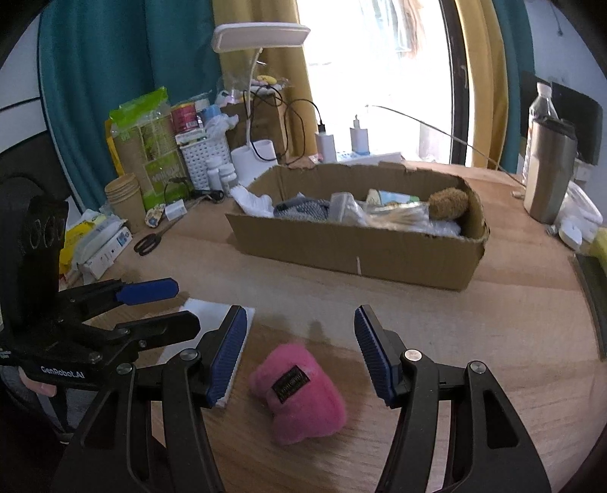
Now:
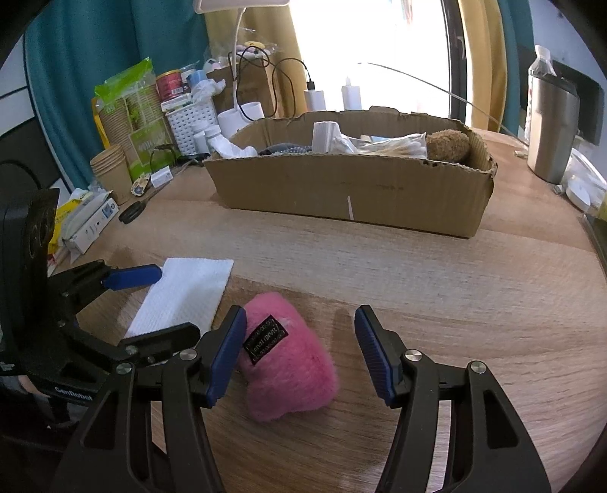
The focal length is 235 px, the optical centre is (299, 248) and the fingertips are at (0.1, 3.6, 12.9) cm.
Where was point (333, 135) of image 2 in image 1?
[347, 203]
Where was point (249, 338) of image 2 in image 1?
[277, 381]
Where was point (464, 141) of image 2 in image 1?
[463, 200]
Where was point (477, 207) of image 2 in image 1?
[469, 268]
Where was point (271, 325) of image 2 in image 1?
[296, 372]
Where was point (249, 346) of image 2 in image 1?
[277, 387]
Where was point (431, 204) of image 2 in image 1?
[430, 266]
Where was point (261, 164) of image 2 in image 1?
[281, 225]
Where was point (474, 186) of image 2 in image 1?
[467, 253]
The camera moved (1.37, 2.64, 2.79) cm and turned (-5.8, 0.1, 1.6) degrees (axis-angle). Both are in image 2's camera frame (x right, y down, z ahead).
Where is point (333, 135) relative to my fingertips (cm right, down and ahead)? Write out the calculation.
Match in image 1: (347, 203)
Lens distortion: too large to triangulate
Depth ≈ 15.1 cm
Right of the camera ≈ 2.4 cm
Down from the camera ≈ -8.0 cm
Offset = (right, down, depth) − fingertips = (2.4, -8.0, 15.1) − (0.1, 3.6, 12.9) = (2.3, -11.6, 2.2) cm
Between the fingers? no
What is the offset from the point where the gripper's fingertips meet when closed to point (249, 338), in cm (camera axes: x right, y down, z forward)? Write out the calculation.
Match in image 1: (277, 381)
Lens distortion: significant, but it mostly cancels in the depth
Corrected for the turn = (277, 381) rotated by (5.8, -0.1, -1.6) degrees = (281, 352)
Shift in x = 281 − 249 = 32 px
Pixels from centre = 281 − 299 = -18 px
Depth = (focal length × move right − pixels from centre × move ahead) / shift = (235 × 1.37 − (-18) × 2.79) / 32 = (321.95 − (-50.22)) / 32 = 372.17 / 32 = 11.6 cm
Right of the camera ≈ -2.7 cm
Down from the camera ≈ 4.8 cm
Offset = (right, down, depth) − fingertips = (-2.7, 4.8, 11.6) − (0.1, 3.6, 12.9) = (-2.8, 1.2, -1.3) cm
Between the fingers? maybe
